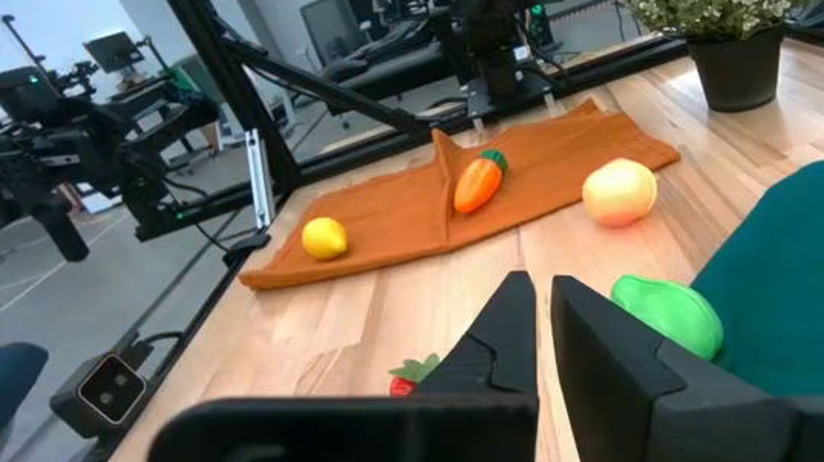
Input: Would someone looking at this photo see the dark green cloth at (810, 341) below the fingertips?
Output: yes
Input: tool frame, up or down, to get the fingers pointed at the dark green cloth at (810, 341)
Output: down
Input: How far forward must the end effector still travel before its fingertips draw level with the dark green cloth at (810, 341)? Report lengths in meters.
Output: approximately 0.116 meters
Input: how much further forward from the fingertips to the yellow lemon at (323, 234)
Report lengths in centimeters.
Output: approximately 36.5 centimeters
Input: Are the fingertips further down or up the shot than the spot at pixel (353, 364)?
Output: up
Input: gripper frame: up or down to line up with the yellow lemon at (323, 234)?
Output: down
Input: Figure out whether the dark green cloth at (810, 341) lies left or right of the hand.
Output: right
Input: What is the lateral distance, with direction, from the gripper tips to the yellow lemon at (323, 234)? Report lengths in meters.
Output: left 0.174 meters
